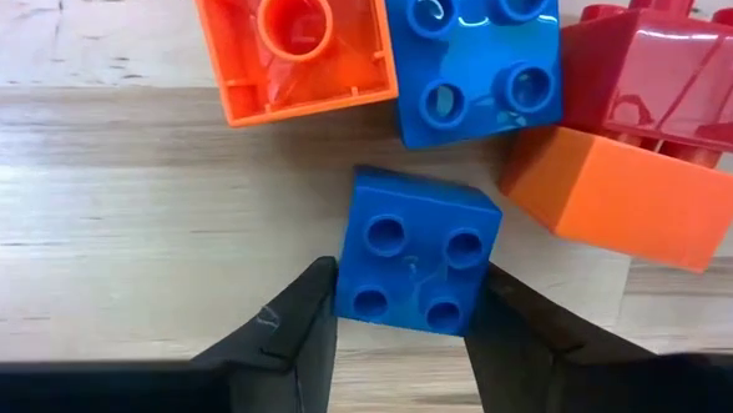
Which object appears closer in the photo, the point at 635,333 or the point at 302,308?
the point at 302,308

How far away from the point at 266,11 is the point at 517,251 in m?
0.082

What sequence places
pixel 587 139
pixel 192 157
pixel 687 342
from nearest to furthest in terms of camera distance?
pixel 587 139, pixel 192 157, pixel 687 342

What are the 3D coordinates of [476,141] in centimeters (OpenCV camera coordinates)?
(2.7, -1.6, 9.7)

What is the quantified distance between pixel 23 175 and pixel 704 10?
0.163 meters

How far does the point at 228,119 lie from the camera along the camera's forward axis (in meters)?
0.071

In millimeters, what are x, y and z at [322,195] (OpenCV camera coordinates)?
(-11, -3, 101)

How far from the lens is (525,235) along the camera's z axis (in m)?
0.106

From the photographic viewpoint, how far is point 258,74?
0.243ft

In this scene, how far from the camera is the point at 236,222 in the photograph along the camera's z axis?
0.103m

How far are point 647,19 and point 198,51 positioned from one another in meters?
0.086

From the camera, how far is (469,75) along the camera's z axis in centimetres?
7.3

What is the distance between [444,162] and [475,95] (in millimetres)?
27

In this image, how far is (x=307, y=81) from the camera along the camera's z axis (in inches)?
2.90

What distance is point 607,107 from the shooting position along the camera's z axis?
67 millimetres

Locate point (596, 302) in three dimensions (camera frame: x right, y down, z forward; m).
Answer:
(0.065, 0.027, 0.112)

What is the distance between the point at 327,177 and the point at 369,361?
5.5 centimetres

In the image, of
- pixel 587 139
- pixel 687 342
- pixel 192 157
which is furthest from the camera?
pixel 687 342

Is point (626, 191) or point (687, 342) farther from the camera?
point (687, 342)

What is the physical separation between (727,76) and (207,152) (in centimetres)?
10.2

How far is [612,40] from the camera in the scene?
67 mm

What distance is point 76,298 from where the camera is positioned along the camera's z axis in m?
0.108
